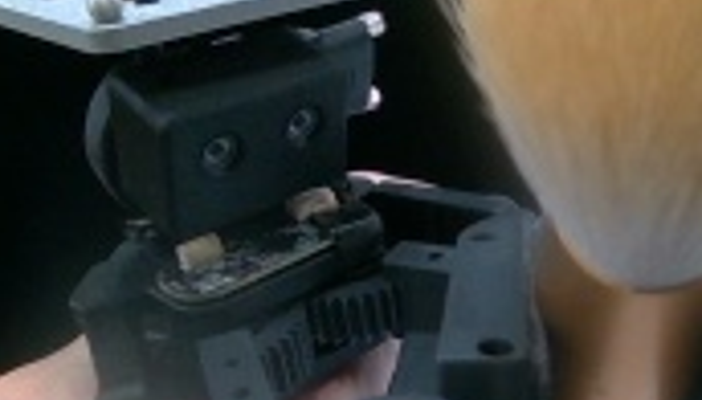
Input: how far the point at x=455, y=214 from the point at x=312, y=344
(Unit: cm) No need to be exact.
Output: 4 cm
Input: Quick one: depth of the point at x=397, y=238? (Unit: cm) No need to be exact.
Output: 21 cm
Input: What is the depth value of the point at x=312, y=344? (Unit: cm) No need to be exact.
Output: 19 cm
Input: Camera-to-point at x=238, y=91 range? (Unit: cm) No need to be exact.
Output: 19 cm
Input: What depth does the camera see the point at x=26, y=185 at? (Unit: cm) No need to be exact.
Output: 109 cm
